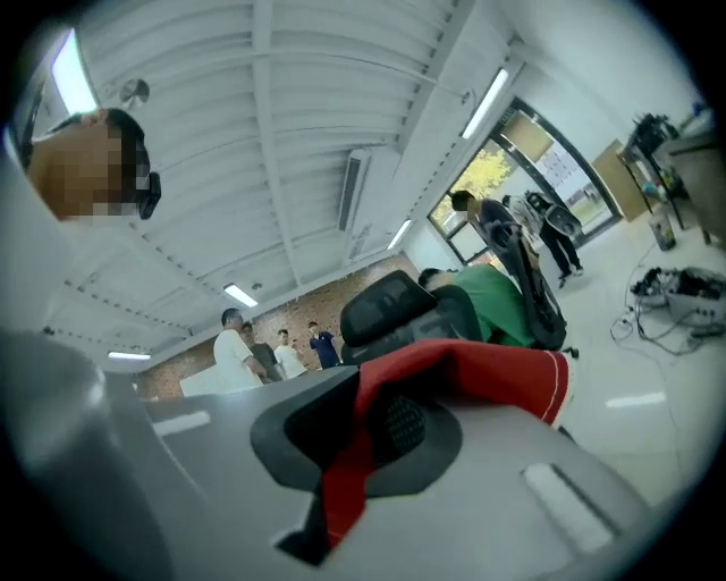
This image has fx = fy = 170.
hey which is further back, the surface at (x=339, y=304) or the surface at (x=413, y=192)
=> The surface at (x=339, y=304)
hey which is further back, the surface at (x=390, y=169) or the surface at (x=458, y=151)
=> The surface at (x=458, y=151)
hey which is further back, the surface at (x=461, y=153) or the surface at (x=228, y=252)
=> The surface at (x=461, y=153)
